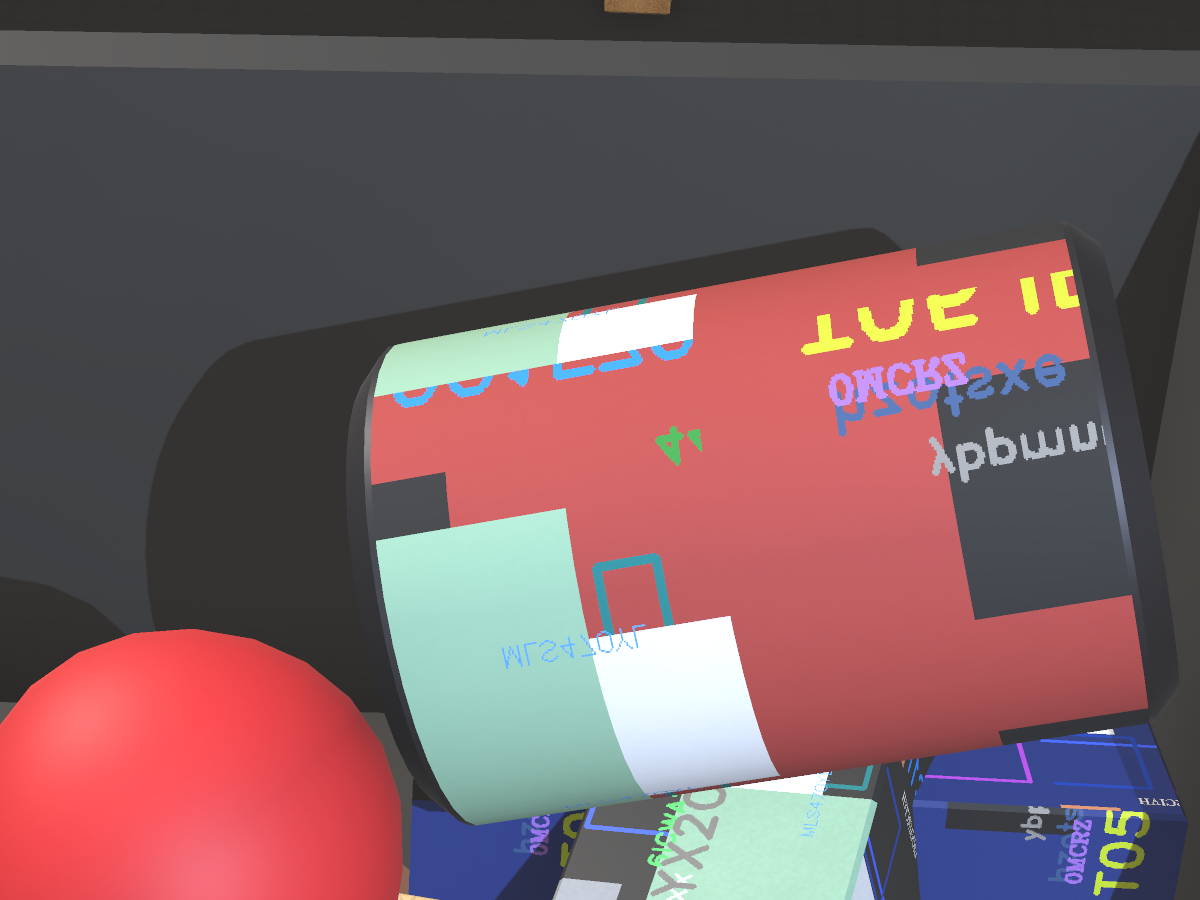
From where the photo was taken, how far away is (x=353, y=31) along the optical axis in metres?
2.552

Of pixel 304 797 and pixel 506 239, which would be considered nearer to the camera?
pixel 304 797

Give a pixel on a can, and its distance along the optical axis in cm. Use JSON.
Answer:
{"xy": [761, 530], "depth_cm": 33.9}

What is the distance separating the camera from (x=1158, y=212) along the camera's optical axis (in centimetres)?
46.1

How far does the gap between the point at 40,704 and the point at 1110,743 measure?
0.609ft

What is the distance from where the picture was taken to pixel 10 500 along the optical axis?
20.54 inches

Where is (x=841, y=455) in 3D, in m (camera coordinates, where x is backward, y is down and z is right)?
(-0.338, 0.001, 0.032)

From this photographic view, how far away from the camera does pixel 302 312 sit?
0.485m

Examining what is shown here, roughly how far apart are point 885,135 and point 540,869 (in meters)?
0.146

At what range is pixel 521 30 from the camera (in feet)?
8.367

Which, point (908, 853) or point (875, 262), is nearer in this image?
point (875, 262)

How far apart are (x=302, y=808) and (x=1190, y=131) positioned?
21.8 centimetres

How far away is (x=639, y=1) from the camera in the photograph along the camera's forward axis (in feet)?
8.394

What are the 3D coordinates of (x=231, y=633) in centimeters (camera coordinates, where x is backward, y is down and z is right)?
(-54.4, 4.0, -8.0)

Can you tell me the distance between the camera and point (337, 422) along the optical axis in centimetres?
50.3

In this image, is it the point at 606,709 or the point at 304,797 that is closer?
the point at 304,797

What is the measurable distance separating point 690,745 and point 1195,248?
166 mm

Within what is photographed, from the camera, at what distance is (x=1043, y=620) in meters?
0.337
